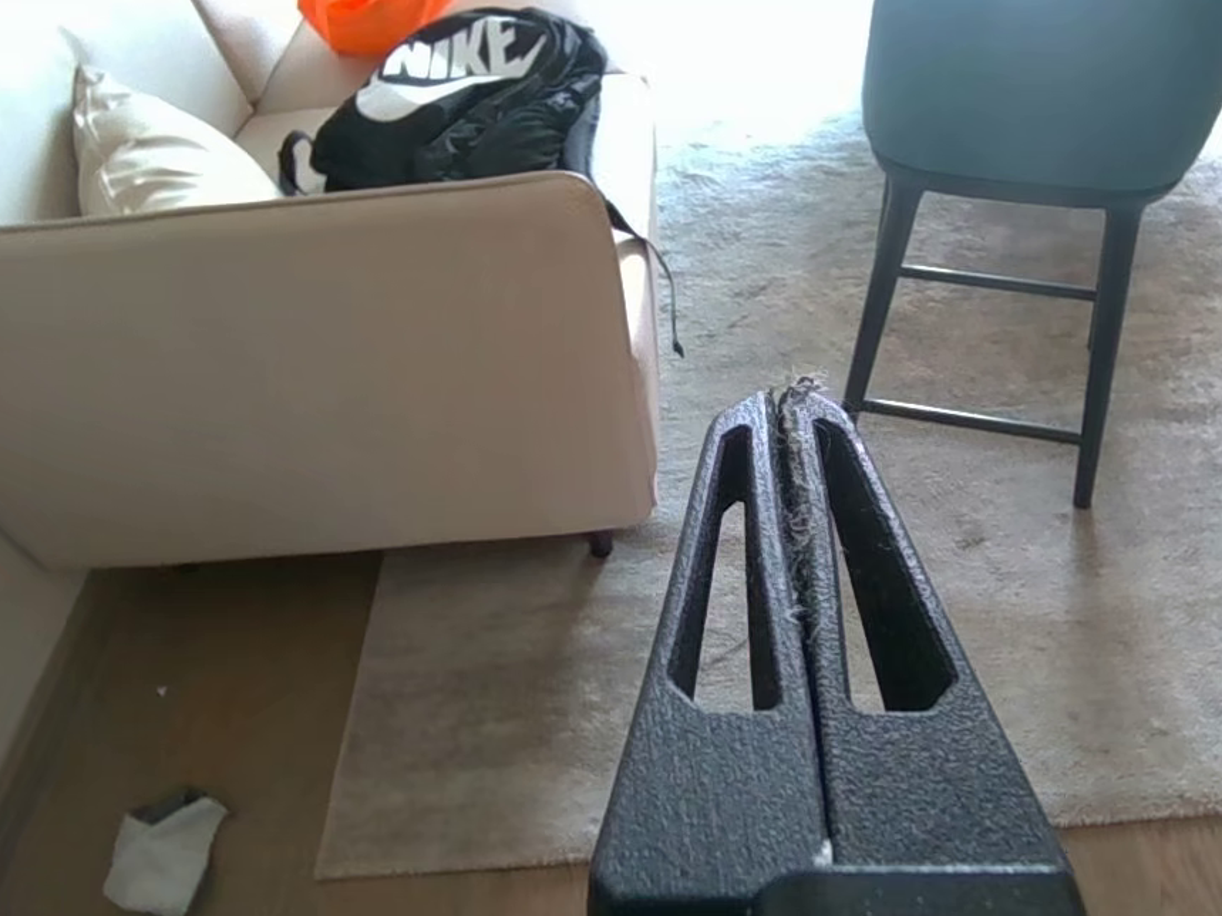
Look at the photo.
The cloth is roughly 0.113 m across.
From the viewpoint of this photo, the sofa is 0.974 m away.
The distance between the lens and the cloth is 1.095 m.
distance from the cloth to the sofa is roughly 0.608 m
